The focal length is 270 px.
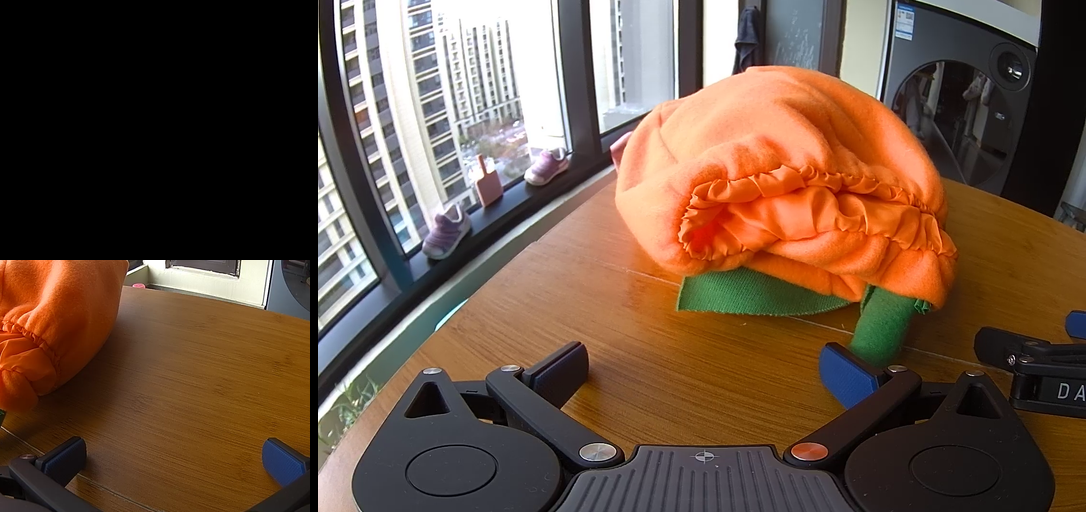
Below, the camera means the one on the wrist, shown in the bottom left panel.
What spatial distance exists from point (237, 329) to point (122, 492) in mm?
209

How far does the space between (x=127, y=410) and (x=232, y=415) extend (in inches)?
2.88

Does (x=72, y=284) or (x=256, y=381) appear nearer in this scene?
(x=72, y=284)

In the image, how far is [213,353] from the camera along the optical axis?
240 mm

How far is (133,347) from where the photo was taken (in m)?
0.249

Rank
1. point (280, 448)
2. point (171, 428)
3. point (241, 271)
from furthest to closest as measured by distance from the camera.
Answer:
point (241, 271)
point (171, 428)
point (280, 448)

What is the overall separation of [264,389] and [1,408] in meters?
0.186

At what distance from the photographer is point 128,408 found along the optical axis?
18.8 cm

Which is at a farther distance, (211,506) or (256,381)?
(256,381)

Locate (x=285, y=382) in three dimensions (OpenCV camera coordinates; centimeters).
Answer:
(10.7, -0.3, 20.6)

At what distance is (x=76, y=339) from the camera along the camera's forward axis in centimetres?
17.0

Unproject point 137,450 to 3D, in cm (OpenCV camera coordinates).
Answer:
(-1.1, 3.9, 16.0)

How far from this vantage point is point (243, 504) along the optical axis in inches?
5.08

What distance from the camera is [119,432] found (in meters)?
0.172

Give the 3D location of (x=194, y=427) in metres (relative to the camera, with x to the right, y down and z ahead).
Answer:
(0.025, 0.027, 0.173)

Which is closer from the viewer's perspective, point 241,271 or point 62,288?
point 62,288

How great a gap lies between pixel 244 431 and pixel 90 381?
122 mm

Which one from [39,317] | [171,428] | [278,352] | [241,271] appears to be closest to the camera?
[39,317]

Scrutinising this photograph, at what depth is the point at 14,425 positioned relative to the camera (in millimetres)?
176

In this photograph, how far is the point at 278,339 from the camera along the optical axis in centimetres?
25.6

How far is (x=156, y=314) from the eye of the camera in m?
0.302

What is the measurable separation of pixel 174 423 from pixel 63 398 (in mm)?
86

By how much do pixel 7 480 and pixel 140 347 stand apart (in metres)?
0.189
